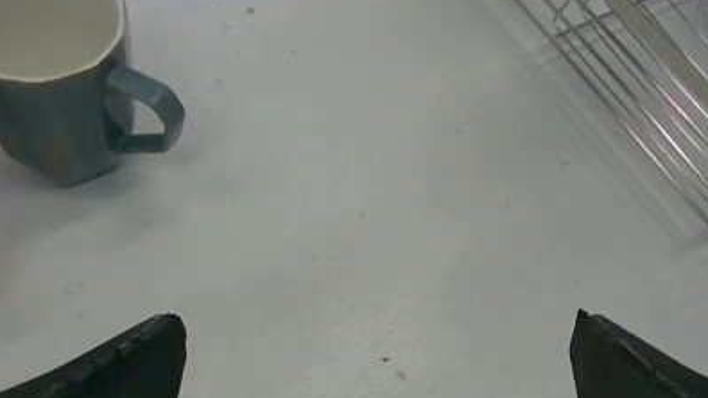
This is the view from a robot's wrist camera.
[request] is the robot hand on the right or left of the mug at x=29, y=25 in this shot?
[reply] right
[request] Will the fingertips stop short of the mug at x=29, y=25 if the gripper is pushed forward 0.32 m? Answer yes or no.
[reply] No
